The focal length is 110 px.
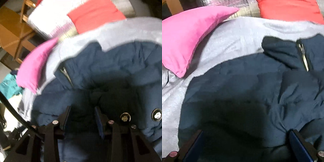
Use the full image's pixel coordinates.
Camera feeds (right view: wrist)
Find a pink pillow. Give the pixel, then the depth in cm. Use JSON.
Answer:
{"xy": [177, 37], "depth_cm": 26.8}

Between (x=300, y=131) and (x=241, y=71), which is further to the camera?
(x=241, y=71)

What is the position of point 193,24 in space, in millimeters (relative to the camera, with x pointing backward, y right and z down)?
(-294, -152, -183)

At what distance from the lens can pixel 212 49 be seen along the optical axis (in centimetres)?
38.3

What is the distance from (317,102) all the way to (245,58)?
18.2 centimetres

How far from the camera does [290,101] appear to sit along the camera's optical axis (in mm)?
122

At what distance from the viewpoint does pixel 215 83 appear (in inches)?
7.85

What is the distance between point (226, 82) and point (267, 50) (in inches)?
4.55

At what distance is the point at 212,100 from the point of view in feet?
0.514

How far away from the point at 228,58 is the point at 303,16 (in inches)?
20.07

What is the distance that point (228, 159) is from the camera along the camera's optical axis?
0.306 ft

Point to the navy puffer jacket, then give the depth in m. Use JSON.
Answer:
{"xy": [246, 92], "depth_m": 0.155}

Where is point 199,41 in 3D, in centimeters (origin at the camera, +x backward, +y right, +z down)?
(-32.6, -13.7, -13.1)

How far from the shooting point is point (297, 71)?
0.162 metres

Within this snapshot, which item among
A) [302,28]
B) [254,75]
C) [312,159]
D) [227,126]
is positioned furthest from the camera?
[302,28]

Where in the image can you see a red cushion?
[286, 1]

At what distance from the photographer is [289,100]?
12.4cm

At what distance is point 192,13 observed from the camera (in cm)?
32.8

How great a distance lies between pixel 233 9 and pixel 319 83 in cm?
46.5

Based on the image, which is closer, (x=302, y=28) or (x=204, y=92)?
(x=204, y=92)
